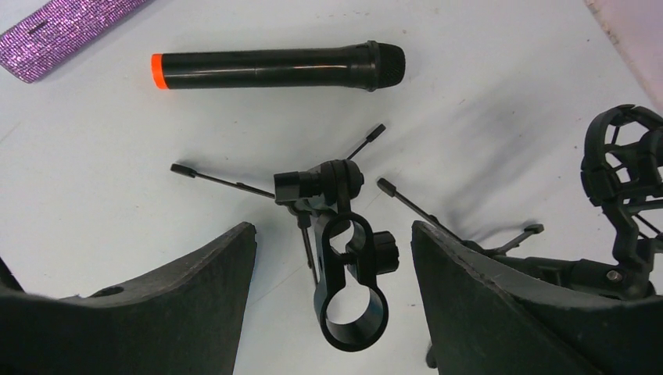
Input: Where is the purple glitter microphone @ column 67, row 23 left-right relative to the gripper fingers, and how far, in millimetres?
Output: 231 millimetres to the left
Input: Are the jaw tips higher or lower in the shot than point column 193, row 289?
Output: higher
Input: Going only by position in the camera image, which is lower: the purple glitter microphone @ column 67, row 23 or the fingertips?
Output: the fingertips
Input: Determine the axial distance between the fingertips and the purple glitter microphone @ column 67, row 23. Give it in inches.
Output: 8.4 inches
